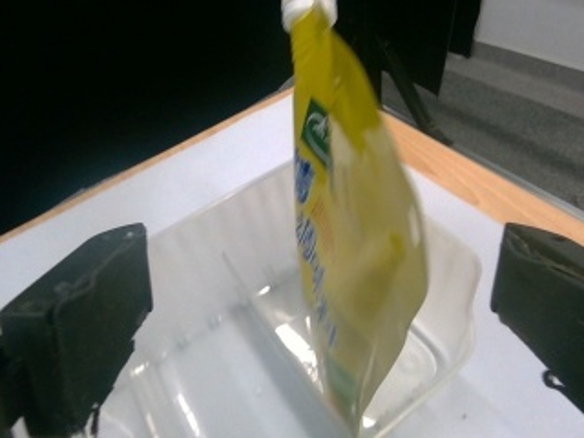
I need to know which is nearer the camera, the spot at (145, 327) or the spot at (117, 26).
spot at (145, 327)

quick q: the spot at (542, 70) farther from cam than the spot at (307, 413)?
Yes

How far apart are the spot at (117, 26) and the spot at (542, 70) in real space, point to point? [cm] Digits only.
144.0

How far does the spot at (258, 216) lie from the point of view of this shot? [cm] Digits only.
25.9

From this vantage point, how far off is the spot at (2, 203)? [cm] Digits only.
99.4

